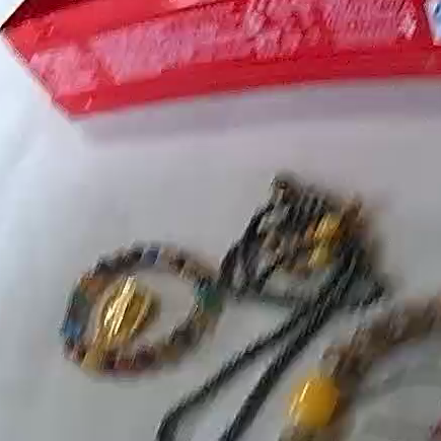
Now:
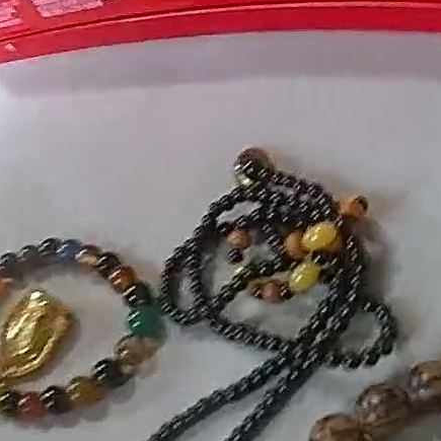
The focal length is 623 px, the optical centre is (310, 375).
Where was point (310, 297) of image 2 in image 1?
[323, 272]
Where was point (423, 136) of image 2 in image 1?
[404, 156]
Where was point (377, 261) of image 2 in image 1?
[371, 243]
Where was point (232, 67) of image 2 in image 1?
[266, 115]
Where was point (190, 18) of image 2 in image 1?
[231, 77]
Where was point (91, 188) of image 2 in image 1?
[164, 209]
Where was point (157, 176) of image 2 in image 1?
[214, 199]
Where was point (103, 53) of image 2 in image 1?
[166, 108]
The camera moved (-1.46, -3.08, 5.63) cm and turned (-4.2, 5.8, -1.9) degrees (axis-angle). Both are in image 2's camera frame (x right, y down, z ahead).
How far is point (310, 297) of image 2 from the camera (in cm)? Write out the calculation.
Same point in image 1: (323, 272)
Lens distortion: small
With the camera's turn undone = (323, 272) rotated by (4.2, -5.8, 1.9) degrees = (264, 223)
Parallax in y = 223 - 297 = -74 px
Pixels from centre = 223 - 375 = -152 px
Depth = (focal length * move down - pixels from centre * move ahead) / parallax = (623 * (-3.08) - (-152) * 5.63) / (-74) = (-1918.84 - (-855.76)) / (-74) = -1063.08 / (-74) = 14.4 cm
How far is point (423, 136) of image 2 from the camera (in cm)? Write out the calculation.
Same point in image 1: (404, 156)
Lens distortion: too large to triangulate
Estimated depth: about 15.7 cm
